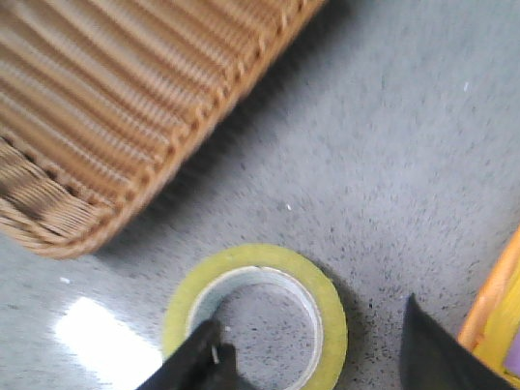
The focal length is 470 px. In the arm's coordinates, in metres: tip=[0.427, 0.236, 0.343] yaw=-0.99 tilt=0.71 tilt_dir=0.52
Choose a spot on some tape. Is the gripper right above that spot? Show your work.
Tape: pixel (252, 263)
Where the gripper would land: (303, 378)
Offset right in the picture ≈ -0.030 m
Offset up in the picture ≈ 0.067 m
Picture right, in the arm's axes = (cos(yaw), sin(yaw)) = (cos(-0.99), sin(-0.99)) = (0.549, -0.836)
Picture up, in the arm's axes = (-sin(yaw), cos(yaw)) = (0.836, 0.549)
Move = offset right * picture right + offset up * picture up = -0.030 * (0.549, -0.836) + 0.067 * (0.836, 0.549) = (0.040, 0.062) m
Target = tip + move = (0.427, 0.236) + (0.040, 0.062) = (0.467, 0.298) m
Length of the move = sqrt(0.040^2 + 0.062^2) = 0.074 m
Lined up (within 0.02 m)? 0.074 >= 0.02, so no
